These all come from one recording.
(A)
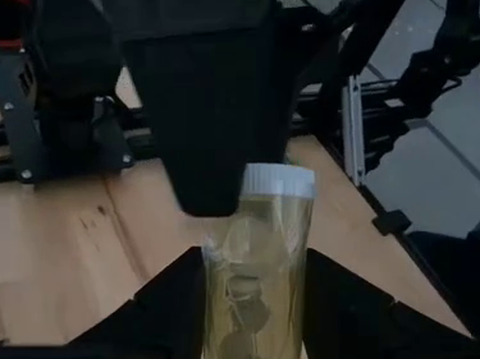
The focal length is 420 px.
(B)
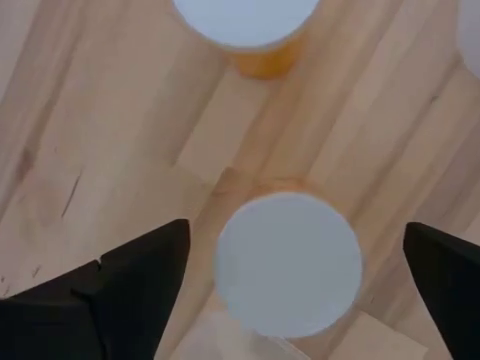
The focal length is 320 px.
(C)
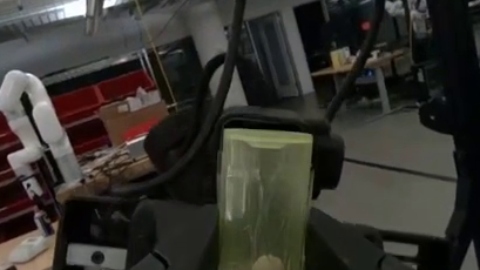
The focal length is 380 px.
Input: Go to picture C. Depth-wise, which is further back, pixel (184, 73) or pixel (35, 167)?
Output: pixel (184, 73)
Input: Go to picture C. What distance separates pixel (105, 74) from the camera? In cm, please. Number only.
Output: 408.5
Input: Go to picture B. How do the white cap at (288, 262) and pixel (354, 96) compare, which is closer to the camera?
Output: white cap at (288, 262)
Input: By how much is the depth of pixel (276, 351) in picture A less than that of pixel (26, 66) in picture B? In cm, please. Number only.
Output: 7.2
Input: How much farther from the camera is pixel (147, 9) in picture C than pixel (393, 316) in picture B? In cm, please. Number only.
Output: 492.9
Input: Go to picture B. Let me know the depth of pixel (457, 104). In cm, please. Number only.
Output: 13.9
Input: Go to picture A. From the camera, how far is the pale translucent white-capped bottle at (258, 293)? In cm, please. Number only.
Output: 9.2
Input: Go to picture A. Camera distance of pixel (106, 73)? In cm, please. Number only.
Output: 37.6
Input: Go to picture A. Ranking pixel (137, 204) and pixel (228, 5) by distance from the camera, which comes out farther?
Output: pixel (137, 204)
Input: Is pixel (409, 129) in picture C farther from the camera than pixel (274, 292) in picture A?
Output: yes
